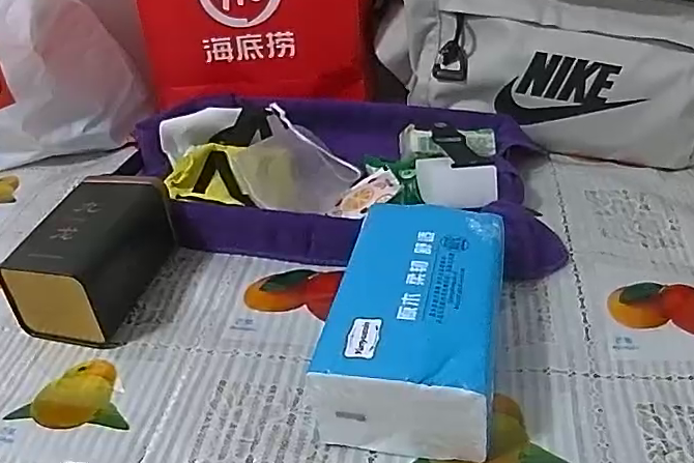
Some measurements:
Jaw opening for the blue tissue pack seen at (403, 356)? Answer in a sentence.
=> Side to side, the width of the blue tissue pack seen at (403, 356) is about 86 mm.
The grey Nike pouch seen at (604, 66) — depth? Answer in a sentence.
=> Seen from the camera, the grey Nike pouch seen at (604, 66) lies at a depth of 524 mm.
